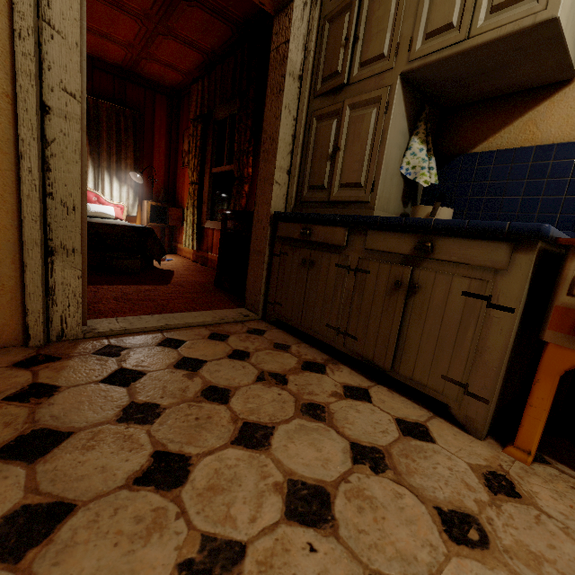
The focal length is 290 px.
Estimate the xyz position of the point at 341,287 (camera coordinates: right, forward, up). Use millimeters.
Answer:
(301, 1593, -2)

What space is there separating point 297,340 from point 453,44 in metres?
1.68

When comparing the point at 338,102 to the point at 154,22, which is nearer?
the point at 338,102

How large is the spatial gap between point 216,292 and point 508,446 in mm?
2455

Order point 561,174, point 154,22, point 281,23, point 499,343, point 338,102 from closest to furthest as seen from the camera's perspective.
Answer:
point 499,343
point 561,174
point 338,102
point 281,23
point 154,22

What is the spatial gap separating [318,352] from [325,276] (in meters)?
0.46

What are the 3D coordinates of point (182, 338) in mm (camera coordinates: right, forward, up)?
(-611, 1679, -296)

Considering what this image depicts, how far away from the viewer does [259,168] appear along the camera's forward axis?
7.06 feet

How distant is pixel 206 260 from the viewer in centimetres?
452

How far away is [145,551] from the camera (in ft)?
1.95

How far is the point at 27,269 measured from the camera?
1.28 m

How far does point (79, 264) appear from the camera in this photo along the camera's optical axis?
1.42m

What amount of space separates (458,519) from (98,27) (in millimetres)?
5679

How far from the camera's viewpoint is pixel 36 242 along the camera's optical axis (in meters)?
1.28

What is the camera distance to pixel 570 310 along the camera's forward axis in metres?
0.91

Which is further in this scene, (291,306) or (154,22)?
(154,22)

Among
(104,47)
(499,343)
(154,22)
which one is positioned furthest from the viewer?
(104,47)

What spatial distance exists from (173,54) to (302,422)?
16.8 ft

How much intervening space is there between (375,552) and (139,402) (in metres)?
0.86

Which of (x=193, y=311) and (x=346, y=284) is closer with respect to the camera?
(x=346, y=284)

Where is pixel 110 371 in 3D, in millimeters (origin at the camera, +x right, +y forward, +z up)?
(-762, 1235, -361)

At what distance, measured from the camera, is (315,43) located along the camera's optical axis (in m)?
1.93

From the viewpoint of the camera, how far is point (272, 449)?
3.00ft
